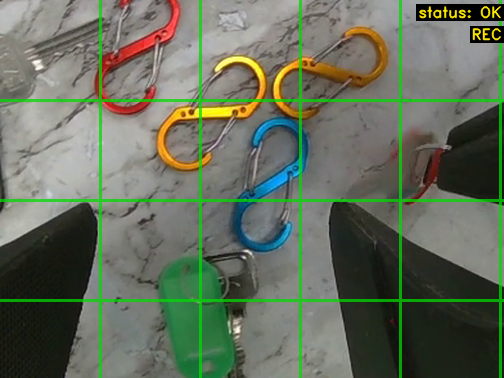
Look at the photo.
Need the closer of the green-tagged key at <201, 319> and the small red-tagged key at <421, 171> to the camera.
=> the small red-tagged key
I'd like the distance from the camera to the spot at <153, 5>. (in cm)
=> about 18.5 cm
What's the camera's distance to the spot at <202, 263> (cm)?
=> about 18.8 cm
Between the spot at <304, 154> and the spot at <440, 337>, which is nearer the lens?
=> the spot at <440, 337>
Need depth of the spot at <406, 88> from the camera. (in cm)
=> about 20.8 cm
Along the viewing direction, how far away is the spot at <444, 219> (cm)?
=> about 21.3 cm
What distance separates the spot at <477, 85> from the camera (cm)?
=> about 21.4 cm
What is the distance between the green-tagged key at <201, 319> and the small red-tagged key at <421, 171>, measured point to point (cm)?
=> about 9.4 cm
